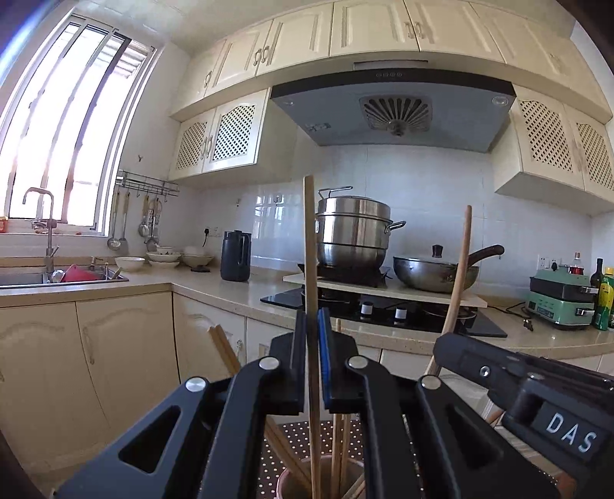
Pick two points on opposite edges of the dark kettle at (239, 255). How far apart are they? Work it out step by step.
Real span ≈ 13.8 cm
Edges: (221, 255), (250, 256)
Apparent span = √((250 − 221)² + (256 − 255)²) = 29 px
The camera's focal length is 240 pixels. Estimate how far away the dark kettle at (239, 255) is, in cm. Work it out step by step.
Distance from the camera = focal length × real span ÷ apparent span = 240 × 13.8 ÷ 29 = 114.2 cm
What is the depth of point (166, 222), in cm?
133.5
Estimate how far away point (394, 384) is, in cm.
6.7
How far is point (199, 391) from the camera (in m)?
0.061
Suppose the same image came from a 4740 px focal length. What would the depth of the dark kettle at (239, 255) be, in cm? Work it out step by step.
Distance from the camera = focal length × real span ÷ apparent span = 4740 × 13.8 ÷ 29 = 2255.6 cm
